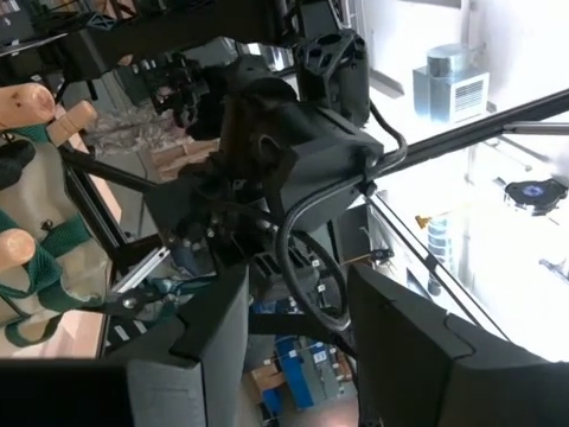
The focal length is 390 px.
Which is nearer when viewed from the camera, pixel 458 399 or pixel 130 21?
pixel 458 399

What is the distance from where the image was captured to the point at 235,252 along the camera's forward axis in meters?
0.296

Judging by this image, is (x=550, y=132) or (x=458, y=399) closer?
(x=458, y=399)

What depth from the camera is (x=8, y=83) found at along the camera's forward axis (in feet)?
1.771

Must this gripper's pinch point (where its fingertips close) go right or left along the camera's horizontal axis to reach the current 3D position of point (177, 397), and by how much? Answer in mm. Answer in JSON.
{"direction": "left", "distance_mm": 18}

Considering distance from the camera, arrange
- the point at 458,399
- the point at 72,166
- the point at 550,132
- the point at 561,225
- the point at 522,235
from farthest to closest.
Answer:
the point at 522,235 → the point at 561,225 → the point at 550,132 → the point at 72,166 → the point at 458,399

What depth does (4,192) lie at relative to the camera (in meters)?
0.245

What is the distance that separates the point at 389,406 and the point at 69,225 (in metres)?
0.299

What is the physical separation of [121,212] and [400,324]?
0.976 meters

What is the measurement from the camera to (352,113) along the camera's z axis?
0.894 ft

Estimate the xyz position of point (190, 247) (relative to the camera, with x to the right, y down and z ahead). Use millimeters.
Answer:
(-75, 27, 303)

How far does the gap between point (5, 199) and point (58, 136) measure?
79mm

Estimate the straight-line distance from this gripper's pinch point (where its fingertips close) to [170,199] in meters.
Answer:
0.219

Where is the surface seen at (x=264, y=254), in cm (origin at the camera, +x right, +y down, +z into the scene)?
(-1.5, 3.1, 28.9)

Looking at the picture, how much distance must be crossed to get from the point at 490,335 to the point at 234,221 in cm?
24.0

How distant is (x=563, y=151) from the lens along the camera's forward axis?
2.371 meters

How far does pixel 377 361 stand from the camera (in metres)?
0.084

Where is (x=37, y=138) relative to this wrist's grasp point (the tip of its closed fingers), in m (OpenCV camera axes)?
(-0.193, -0.077, 0.172)

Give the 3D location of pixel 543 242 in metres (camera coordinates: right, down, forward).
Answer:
(1.717, 0.194, 2.611)

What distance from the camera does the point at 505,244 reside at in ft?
9.800

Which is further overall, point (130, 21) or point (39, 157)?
point (130, 21)

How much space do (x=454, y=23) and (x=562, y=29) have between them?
929mm

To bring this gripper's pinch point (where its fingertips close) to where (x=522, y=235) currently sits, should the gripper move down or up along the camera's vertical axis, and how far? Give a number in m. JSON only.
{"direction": "down", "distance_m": 0.137}

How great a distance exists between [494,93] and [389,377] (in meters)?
3.160

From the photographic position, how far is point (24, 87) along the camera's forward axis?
15.9 cm

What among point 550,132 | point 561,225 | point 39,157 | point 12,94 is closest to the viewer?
point 12,94

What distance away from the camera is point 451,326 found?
0.069m
